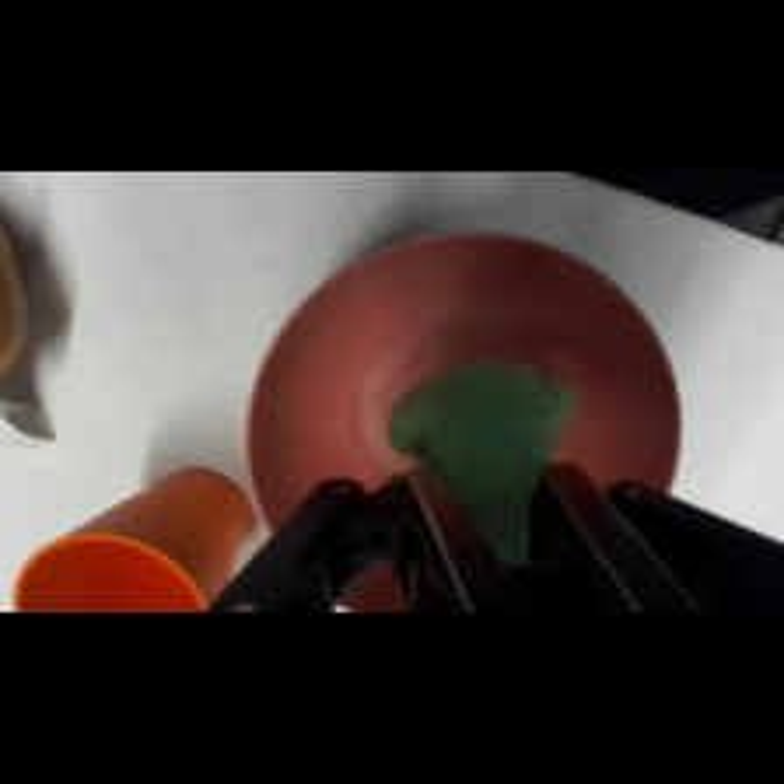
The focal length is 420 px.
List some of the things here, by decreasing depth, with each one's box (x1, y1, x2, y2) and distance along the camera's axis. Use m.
- red bowl: [248, 234, 679, 528]; 0.206 m
- brown object: [0, 231, 28, 374]; 0.186 m
- orange cup: [14, 469, 252, 612]; 0.168 m

